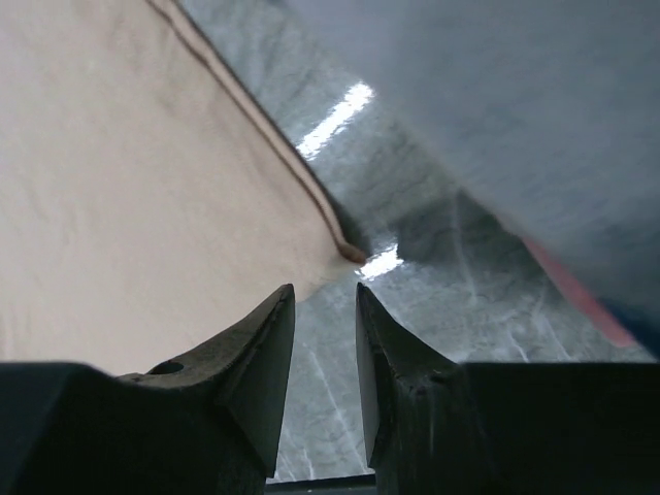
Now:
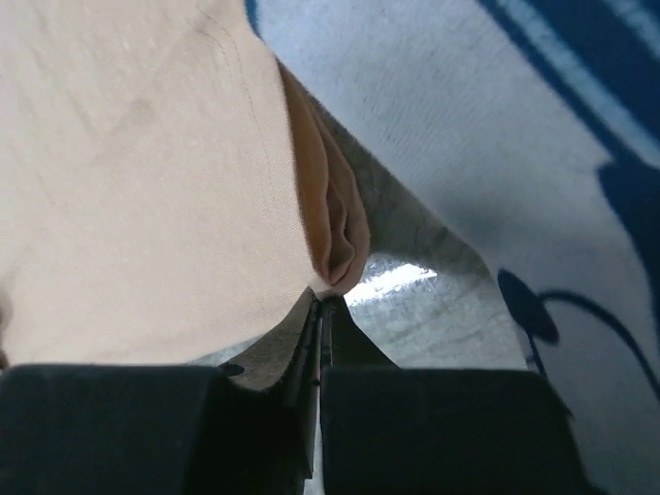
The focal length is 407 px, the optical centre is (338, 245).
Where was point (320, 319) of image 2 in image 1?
on the gripper
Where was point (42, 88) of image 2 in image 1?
out of view
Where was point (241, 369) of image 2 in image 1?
on the gripper
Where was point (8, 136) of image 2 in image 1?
out of view
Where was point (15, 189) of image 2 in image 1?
out of view
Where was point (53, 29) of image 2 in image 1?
out of view
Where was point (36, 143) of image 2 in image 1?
out of view
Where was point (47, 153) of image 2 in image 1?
out of view
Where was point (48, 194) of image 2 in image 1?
out of view
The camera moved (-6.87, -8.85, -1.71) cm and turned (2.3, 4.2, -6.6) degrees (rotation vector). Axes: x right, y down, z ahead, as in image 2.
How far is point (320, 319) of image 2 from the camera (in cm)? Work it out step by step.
Same point in image 1: it moves with the camera, so can't triangulate
Depth by eye ≈ 11.2 cm
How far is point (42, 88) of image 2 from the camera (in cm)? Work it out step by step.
Same point in image 1: out of view, so can't triangulate
Depth by eye ≈ 21.8 cm
